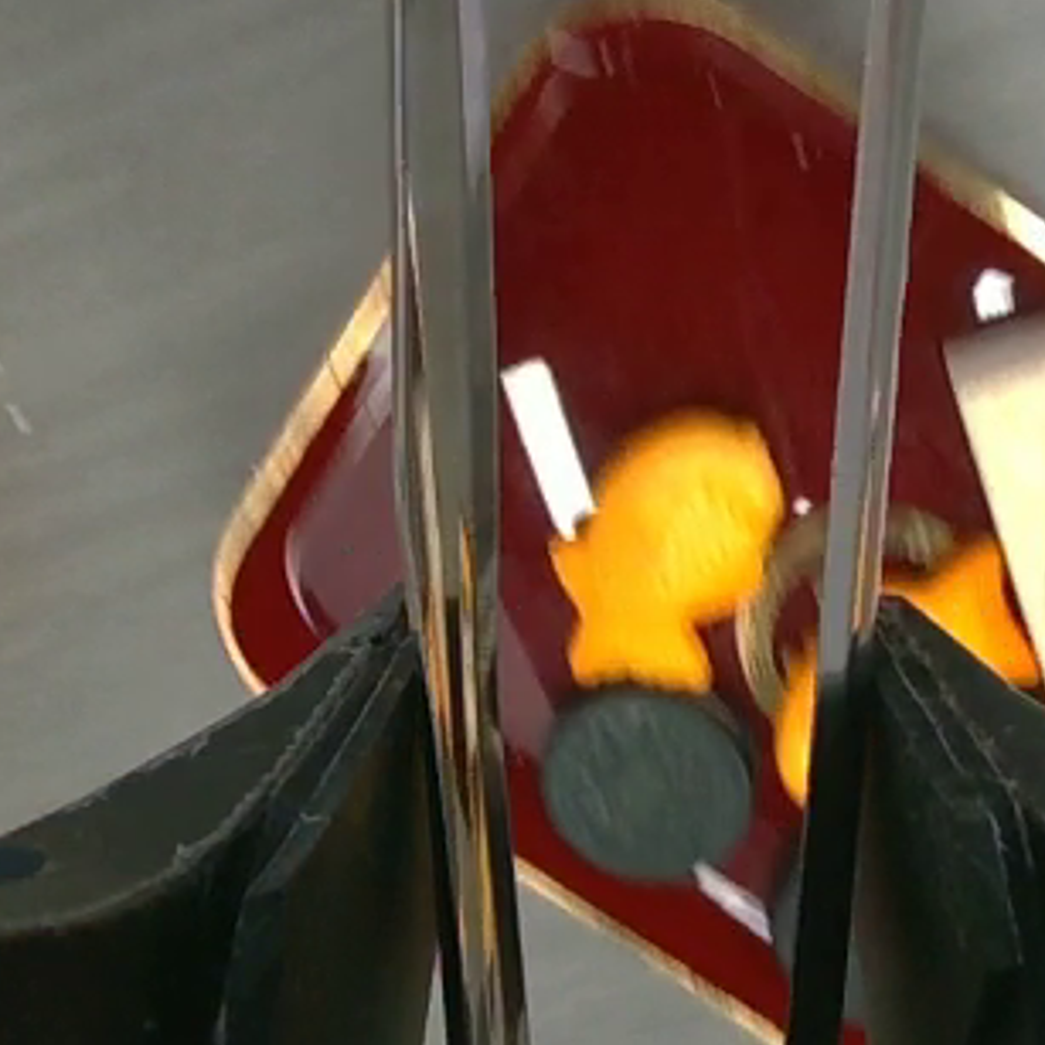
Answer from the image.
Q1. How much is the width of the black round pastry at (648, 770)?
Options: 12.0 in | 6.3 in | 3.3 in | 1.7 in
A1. 1.7 in

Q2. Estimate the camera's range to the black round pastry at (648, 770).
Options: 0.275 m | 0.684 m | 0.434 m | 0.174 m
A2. 0.275 m

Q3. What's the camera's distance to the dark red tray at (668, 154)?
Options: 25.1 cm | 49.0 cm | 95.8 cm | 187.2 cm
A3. 25.1 cm

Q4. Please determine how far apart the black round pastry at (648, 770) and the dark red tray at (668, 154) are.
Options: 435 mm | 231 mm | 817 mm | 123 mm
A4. 123 mm

